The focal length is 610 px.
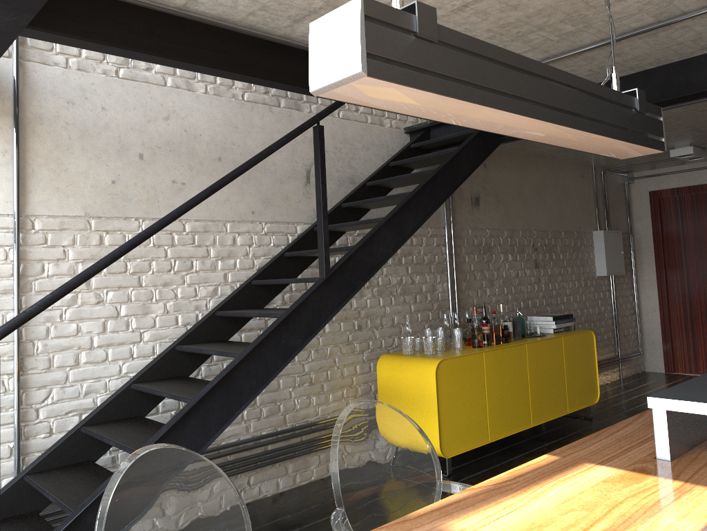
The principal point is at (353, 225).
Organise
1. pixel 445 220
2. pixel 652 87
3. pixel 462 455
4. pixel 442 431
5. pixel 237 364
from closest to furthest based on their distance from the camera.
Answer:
pixel 237 364
pixel 652 87
pixel 442 431
pixel 462 455
pixel 445 220

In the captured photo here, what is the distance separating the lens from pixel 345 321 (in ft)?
14.4

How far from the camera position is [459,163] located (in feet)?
12.9

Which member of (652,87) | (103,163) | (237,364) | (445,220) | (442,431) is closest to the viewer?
(237,364)

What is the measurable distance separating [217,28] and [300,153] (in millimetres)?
1619

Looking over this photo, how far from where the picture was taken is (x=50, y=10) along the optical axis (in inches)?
86.9

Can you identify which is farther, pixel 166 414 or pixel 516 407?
pixel 516 407

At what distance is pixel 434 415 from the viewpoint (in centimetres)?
397

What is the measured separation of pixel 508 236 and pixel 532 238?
0.42 meters

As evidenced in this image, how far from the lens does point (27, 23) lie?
6.85ft

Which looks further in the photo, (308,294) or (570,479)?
(308,294)

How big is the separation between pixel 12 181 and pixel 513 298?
171 inches

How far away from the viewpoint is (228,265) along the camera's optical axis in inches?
149

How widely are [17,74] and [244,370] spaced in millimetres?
1855

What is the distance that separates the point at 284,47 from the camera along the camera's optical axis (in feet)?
9.57

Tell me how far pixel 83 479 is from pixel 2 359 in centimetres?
74

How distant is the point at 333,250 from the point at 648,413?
5.71 ft

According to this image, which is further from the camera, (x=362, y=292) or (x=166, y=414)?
(x=362, y=292)

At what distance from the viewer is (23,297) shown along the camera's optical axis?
9.83 ft

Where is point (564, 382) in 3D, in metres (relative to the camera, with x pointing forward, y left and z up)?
(5.05, -1.74, -1.29)

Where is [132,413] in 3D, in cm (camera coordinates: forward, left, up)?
(308, 111, -94)

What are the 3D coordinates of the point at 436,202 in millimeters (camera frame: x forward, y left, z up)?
(3746, -506, 144)

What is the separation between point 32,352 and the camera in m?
3.00
